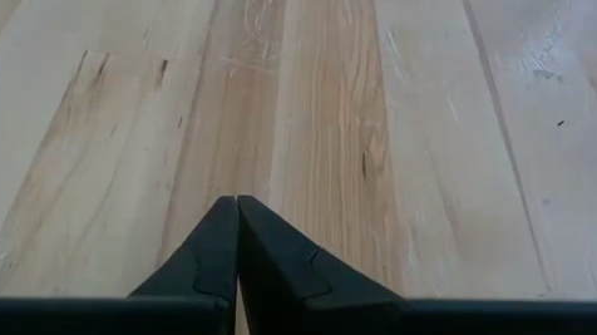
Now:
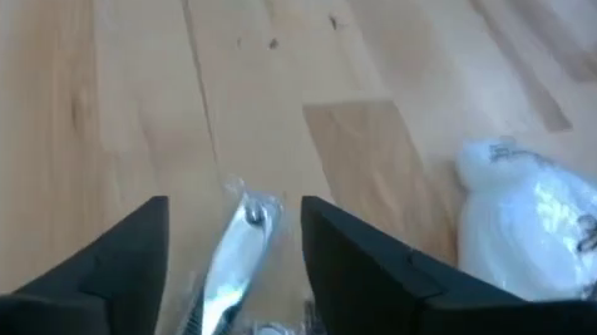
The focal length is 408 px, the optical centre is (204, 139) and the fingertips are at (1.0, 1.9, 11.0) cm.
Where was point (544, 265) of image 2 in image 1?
out of view
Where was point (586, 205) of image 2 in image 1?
out of view
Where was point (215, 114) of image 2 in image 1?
[535, 203]
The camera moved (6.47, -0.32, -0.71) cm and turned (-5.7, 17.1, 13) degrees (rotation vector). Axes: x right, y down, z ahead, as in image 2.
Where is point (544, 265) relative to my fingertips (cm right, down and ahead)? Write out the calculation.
Match in image 1: out of view, so can't triangulate
Depth by eye ≈ 12.3 cm
Right of the camera ≈ 10.4 cm
Down from the camera ≈ 3.9 cm
Offset = (right, down, depth) - fingertips = (10.4, 3.9, 12.3) - (1.0, 1.9, 11.0) = (9.4, 2.0, 1.3) cm
Would the fingertips close on that exact spot? no
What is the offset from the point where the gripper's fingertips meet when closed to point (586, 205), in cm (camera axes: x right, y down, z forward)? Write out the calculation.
Match in image 1: out of view, so can't triangulate
Depth by eye ≈ 13.5 cm
Right of the camera ≈ 12.8 cm
Down from the camera ≈ 2.2 cm
Offset = (right, down, depth) - fingertips = (12.8, 2.2, 13.5) - (1.0, 1.9, 11.0) = (11.8, 0.3, 2.5) cm
Would the fingertips close on that exact spot? no
